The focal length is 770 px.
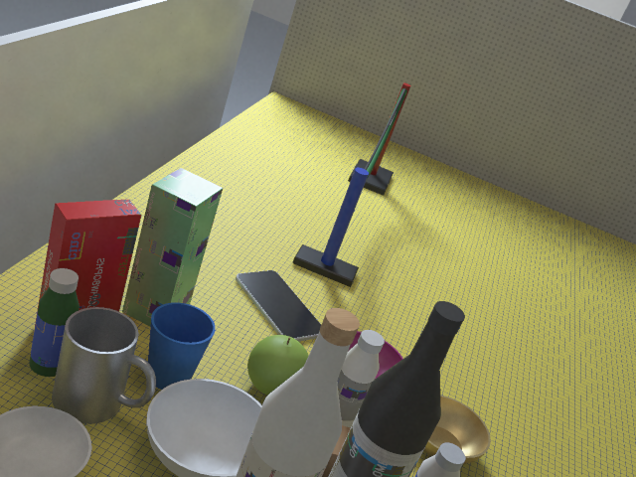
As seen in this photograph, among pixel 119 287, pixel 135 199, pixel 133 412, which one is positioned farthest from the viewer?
pixel 135 199

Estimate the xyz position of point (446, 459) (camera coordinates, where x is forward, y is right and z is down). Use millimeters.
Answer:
(824, 138, 238)

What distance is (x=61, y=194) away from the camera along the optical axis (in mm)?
1364

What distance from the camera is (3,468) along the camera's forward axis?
30.28 inches

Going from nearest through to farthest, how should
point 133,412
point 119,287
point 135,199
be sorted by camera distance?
point 133,412
point 119,287
point 135,199

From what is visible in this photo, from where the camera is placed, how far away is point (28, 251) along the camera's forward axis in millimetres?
1339

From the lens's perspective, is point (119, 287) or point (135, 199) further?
point (135, 199)

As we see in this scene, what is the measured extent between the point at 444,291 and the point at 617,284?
47.8cm

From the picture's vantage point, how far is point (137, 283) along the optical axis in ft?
3.310

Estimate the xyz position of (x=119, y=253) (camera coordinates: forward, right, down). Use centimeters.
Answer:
(92.5, -23.9, 1.9)

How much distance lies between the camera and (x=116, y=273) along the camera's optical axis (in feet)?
3.087

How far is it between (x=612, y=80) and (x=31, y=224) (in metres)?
1.258

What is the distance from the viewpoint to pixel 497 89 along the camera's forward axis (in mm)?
1790

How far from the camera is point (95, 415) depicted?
0.854 meters

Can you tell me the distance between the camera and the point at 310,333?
111.6 centimetres

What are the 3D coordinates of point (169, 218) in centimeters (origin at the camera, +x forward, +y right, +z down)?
(95.1, -18.4, -2.5)

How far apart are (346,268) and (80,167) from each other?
0.522 m

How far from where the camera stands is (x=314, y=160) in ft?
5.472

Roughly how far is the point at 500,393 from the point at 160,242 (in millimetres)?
556

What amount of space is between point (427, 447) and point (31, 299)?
54.5 cm

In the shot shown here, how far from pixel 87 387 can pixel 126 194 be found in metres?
0.535

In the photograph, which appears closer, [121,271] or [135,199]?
[121,271]
